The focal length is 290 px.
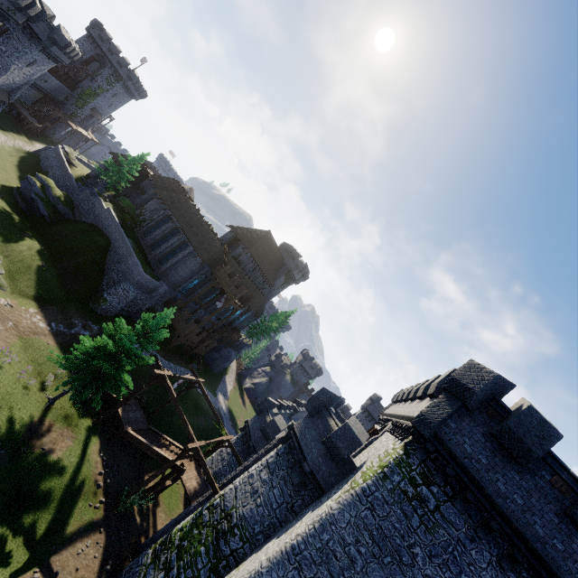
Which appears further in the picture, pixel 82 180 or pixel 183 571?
pixel 82 180

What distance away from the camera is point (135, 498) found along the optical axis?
65.3 ft

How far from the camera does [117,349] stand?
20391 mm

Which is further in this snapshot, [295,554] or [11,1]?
[11,1]

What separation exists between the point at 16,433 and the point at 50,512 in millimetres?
5109

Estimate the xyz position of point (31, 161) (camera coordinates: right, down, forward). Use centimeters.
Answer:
(-3970, -1968, 4450)

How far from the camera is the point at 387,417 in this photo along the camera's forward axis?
76.1 ft

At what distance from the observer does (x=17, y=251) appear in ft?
95.8

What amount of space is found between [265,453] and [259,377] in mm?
52643

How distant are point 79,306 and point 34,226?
13.8 meters

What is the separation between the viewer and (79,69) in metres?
57.9

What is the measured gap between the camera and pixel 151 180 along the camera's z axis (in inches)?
1997

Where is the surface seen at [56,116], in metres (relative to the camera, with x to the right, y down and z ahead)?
(-45.06, -33.51, 56.00)

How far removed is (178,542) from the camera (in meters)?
17.2

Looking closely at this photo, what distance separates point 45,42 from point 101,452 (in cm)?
4984

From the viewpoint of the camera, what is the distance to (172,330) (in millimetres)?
42562

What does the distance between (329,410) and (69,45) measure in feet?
186

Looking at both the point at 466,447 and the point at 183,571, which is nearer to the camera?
the point at 466,447

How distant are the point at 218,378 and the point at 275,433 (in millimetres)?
33572

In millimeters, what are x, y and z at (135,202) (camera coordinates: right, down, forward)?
(-26491, -14838, 49719)

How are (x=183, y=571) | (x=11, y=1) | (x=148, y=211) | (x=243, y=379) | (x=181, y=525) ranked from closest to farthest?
(x=183, y=571) < (x=181, y=525) < (x=11, y=1) < (x=148, y=211) < (x=243, y=379)

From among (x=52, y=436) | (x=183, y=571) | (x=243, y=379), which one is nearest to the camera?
(x=183, y=571)

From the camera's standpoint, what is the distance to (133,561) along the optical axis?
1819cm
